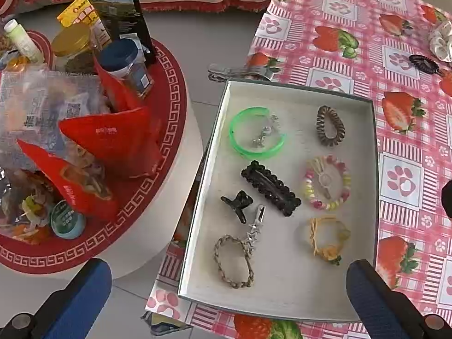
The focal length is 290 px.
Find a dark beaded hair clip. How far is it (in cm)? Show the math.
Position in the image: (254, 173)
Edges: (247, 165), (294, 208)
Size in the image = sqrt((294 - 247)^2 + (208 - 165)^2) = 64 px
Actual size ≈ 7.8 cm
Depth = focal length * actual size / size in the image = 290 * 7.8 / 64 = 35.3 cm
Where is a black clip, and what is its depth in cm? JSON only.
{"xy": [244, 200], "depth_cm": 33.2}
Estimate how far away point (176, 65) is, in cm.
70.7
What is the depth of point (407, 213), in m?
0.324
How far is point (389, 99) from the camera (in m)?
0.392
